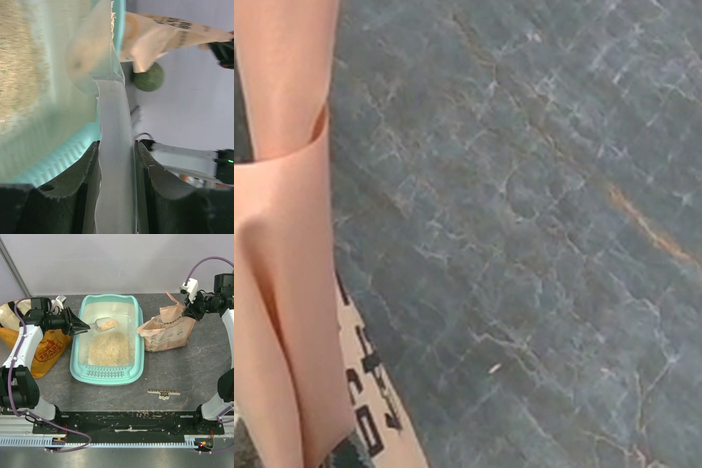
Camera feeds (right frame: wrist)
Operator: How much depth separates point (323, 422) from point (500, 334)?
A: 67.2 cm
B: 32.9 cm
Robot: B
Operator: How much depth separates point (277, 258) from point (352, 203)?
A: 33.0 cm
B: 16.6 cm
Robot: A
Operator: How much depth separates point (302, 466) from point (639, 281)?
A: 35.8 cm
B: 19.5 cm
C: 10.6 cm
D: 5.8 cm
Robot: A
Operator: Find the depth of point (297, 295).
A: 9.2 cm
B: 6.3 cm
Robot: A
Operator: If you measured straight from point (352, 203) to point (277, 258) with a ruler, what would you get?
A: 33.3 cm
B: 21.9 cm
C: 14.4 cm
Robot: A
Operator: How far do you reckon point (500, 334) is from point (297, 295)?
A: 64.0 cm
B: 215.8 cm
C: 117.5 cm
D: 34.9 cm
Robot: D
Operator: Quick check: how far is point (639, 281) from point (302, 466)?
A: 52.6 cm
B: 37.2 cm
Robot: B
